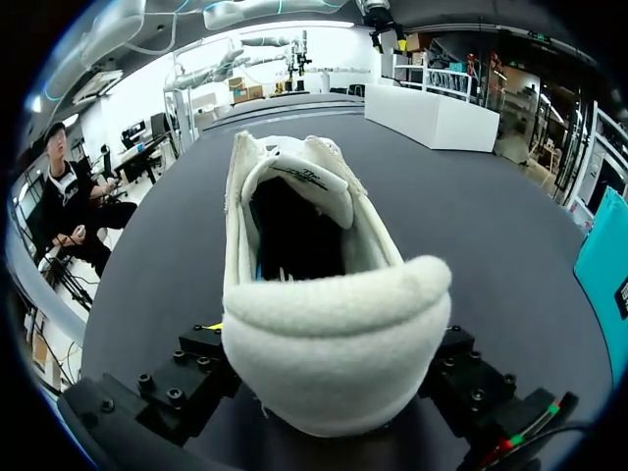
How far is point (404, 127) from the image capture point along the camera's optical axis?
0.476 meters

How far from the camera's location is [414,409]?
0.297ft

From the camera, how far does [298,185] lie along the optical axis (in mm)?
98

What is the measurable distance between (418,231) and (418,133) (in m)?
0.368

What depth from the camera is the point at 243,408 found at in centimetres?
9.3

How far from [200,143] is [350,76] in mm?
3778

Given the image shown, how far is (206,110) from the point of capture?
2969 millimetres

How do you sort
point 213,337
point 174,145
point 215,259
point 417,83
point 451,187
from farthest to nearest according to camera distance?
point 417,83, point 174,145, point 451,187, point 215,259, point 213,337

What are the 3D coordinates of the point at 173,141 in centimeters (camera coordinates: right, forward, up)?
(-154.2, 143.6, 99.2)

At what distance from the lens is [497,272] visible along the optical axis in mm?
162

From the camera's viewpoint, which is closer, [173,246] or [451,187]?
[173,246]

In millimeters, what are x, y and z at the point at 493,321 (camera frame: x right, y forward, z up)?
(143, 126, -69)

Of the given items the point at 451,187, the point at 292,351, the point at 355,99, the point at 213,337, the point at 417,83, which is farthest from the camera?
the point at 417,83

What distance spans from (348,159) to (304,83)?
387.1 centimetres

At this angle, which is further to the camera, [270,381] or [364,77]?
[364,77]

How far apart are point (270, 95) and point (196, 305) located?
406.9 cm

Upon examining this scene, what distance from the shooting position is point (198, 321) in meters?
0.139

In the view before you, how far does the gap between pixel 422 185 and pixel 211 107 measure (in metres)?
4.577

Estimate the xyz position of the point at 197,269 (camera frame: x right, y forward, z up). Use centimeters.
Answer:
(-13.4, 17.9, -2.8)

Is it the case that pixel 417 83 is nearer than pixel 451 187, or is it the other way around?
pixel 451 187

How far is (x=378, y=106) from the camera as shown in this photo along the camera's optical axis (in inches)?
21.91

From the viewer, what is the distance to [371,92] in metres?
0.558

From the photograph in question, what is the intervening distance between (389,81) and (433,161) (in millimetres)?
3528
